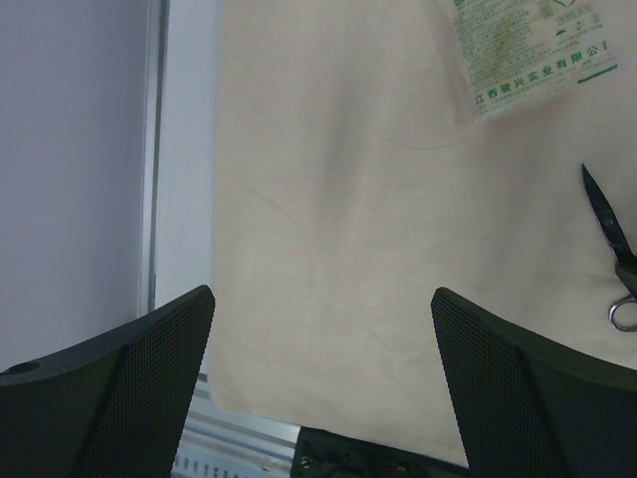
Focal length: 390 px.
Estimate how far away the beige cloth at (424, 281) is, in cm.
32.1
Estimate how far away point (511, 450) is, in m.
0.088
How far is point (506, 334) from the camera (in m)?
0.097
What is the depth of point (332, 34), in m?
0.267
